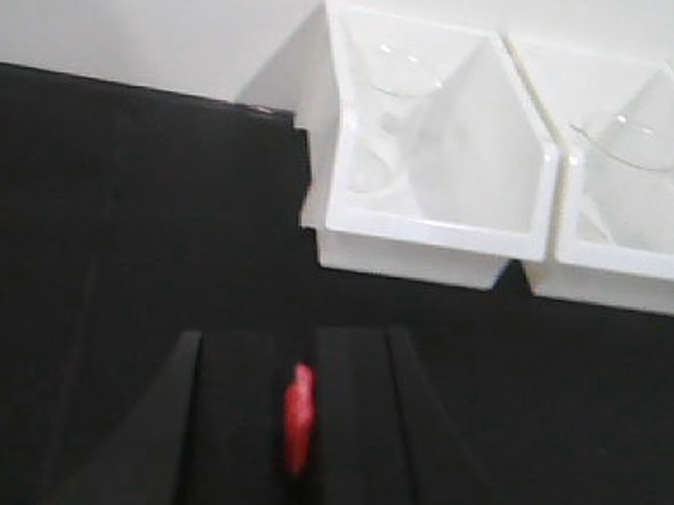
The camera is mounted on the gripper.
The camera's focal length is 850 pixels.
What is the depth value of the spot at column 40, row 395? Maybe 46 cm.
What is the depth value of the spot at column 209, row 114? Maybe 71 cm.
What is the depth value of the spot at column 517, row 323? Maybe 61 cm.
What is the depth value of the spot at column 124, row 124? Maybe 67 cm.
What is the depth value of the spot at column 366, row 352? Maybe 11 cm.
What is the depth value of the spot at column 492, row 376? Maybe 57 cm.
